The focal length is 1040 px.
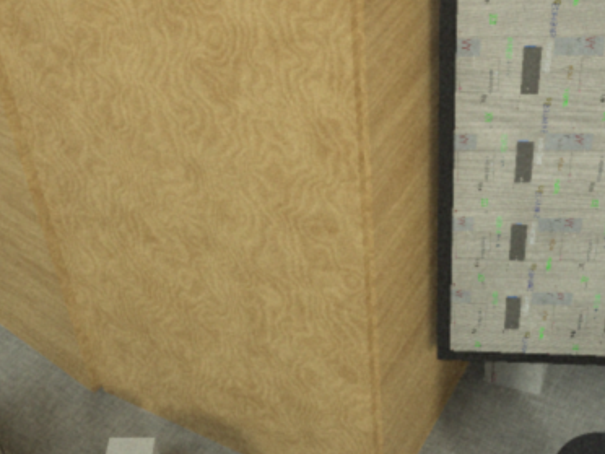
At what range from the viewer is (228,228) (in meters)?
0.623

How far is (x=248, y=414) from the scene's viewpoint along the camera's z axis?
29.52 inches

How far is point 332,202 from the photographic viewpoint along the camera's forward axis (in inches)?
22.10

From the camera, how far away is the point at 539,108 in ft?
1.862

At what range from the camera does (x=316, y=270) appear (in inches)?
23.85

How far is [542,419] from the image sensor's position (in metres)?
0.798

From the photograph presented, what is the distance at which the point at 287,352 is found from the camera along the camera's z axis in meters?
0.674

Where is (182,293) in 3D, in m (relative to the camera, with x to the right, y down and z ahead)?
(-0.080, 0.045, 0.694)

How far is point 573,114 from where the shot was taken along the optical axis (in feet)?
1.865

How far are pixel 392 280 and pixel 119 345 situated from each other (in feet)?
0.851

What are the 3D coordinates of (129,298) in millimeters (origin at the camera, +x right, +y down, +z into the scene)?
(-123, 51, 734)

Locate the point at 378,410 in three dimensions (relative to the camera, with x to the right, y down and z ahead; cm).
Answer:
(4.8, 11.8, 67.5)

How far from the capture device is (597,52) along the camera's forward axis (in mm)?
541
